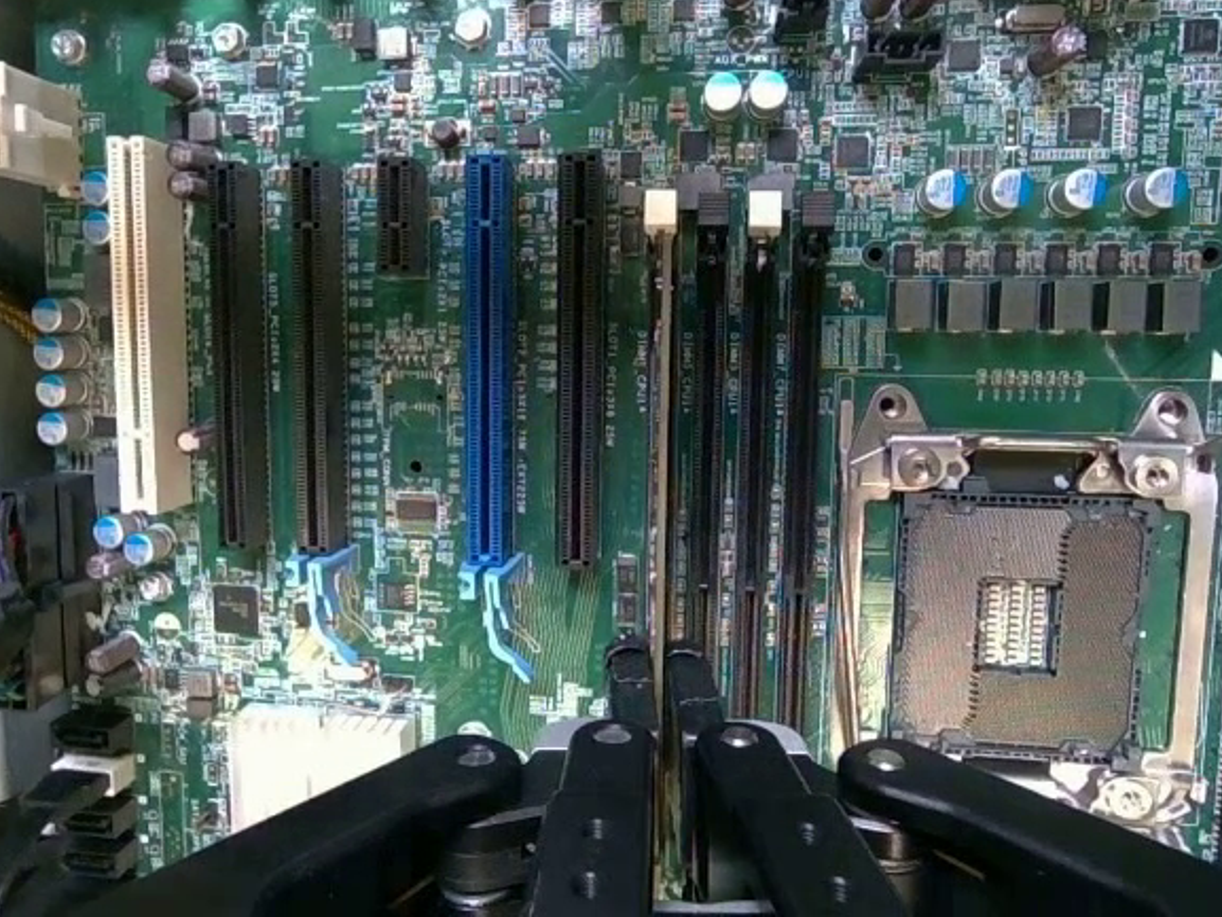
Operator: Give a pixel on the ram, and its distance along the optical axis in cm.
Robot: (x=663, y=433), 18.3 cm
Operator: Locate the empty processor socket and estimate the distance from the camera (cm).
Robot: (x=1015, y=610), 17.9 cm
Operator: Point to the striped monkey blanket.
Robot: Can't see any striped monkey blanket.
